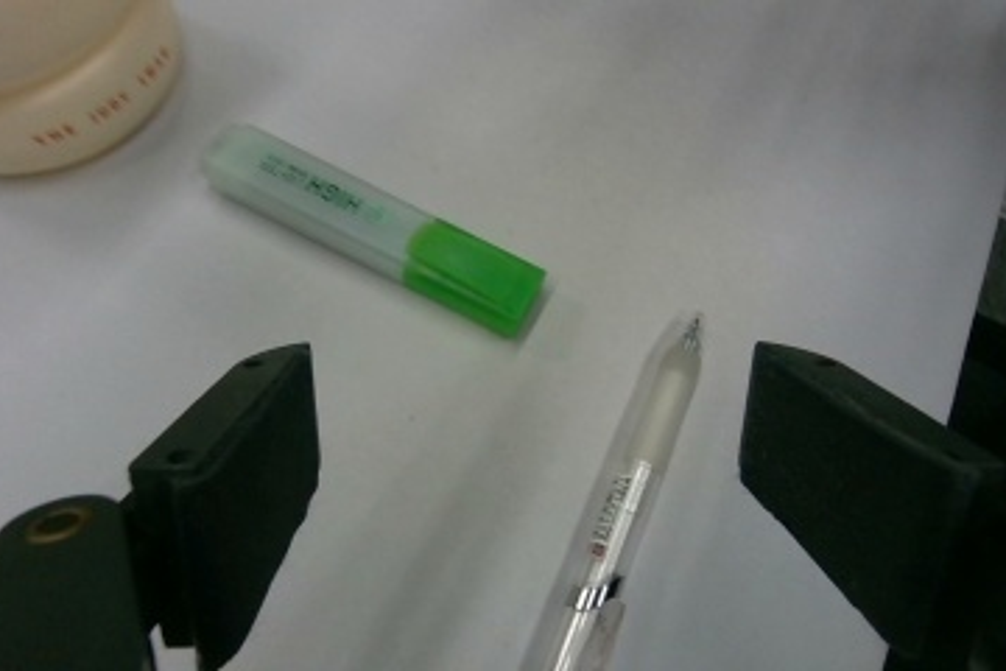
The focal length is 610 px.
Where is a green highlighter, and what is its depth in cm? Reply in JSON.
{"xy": [289, 185], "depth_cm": 19.5}
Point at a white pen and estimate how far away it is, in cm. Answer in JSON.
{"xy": [585, 616], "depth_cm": 16.2}
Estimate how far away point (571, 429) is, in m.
0.183
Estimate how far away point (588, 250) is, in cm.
20.9
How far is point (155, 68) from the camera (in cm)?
20.4
